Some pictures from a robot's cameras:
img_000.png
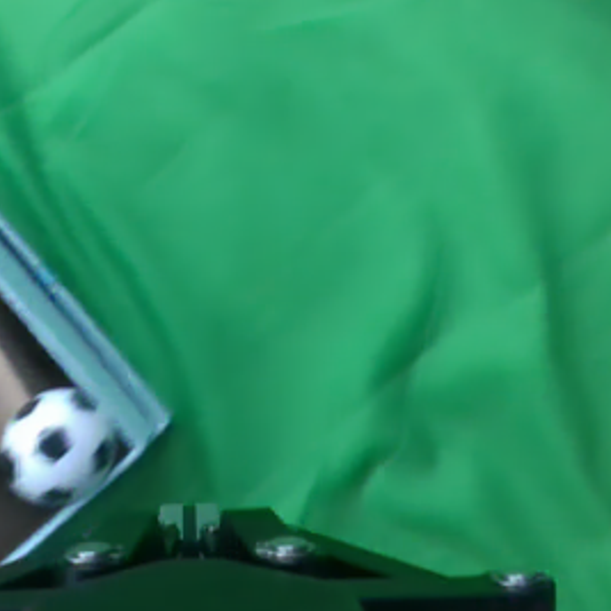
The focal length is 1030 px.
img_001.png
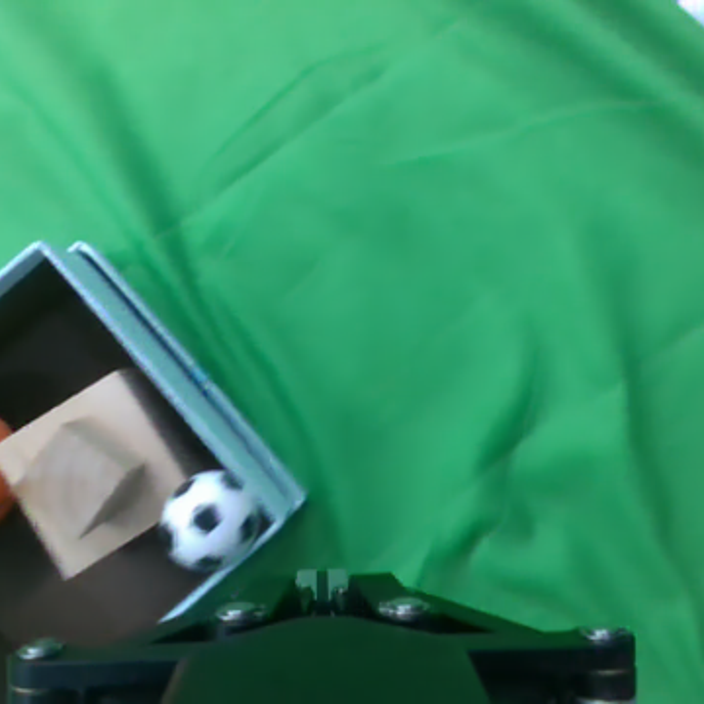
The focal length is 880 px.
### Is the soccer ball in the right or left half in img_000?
left

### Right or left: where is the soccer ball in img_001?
left

